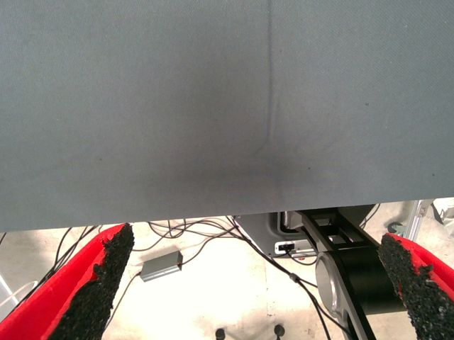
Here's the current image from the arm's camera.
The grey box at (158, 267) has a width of 9.4 centimetres.
